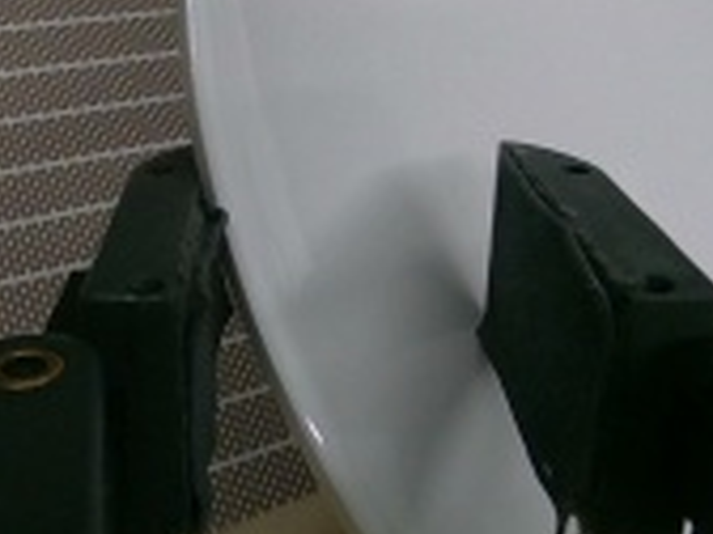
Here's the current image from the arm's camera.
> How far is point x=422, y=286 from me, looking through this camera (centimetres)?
Maybe 10.0 cm.
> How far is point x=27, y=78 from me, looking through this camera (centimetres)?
Maybe 21.3 cm.
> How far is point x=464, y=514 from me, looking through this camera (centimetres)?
Maybe 9.2 cm.
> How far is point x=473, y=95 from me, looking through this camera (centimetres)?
Maybe 11.6 cm.
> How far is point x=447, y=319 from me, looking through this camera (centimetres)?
Maybe 9.9 cm.
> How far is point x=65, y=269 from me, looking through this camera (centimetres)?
Maybe 20.1 cm.
